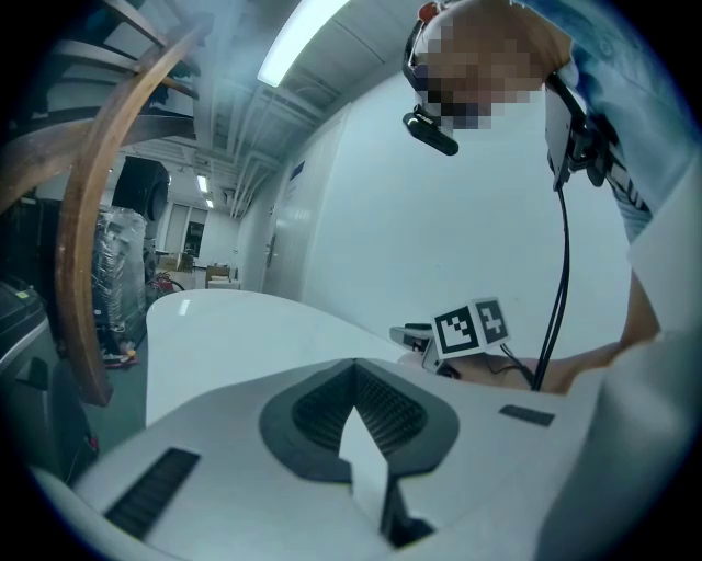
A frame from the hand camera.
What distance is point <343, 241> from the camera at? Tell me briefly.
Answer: Depth: 690 mm.
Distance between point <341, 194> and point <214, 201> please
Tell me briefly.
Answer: That's roughly 2945 mm.
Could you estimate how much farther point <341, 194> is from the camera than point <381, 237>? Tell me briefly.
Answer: By about 162 mm.
